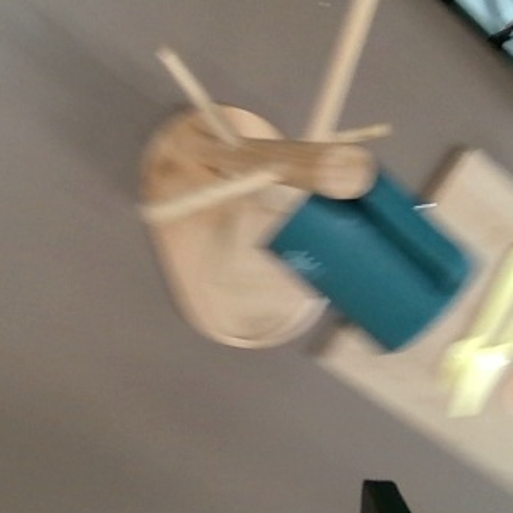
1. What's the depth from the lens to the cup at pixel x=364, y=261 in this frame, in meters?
roughly 0.309 m
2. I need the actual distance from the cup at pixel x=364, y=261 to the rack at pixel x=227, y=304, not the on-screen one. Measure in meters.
roughly 0.291 m
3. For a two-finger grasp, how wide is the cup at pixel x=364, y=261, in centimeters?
roughly 6.0 cm
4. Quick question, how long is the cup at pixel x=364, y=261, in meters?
roughly 0.084 m
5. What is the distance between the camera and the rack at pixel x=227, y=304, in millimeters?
roughly 592 mm
